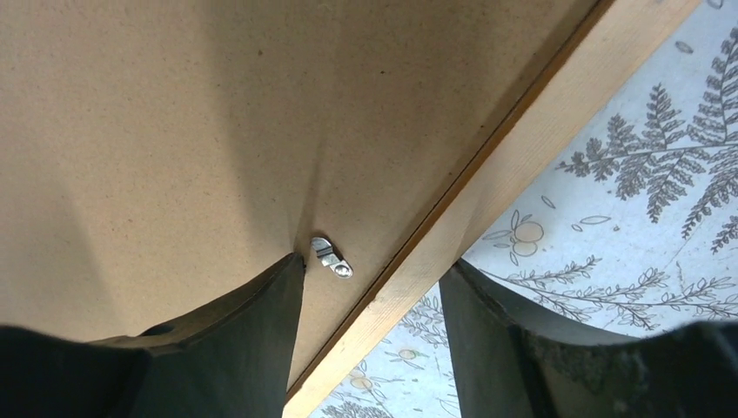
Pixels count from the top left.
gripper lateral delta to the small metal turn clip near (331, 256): left: 1.5 cm
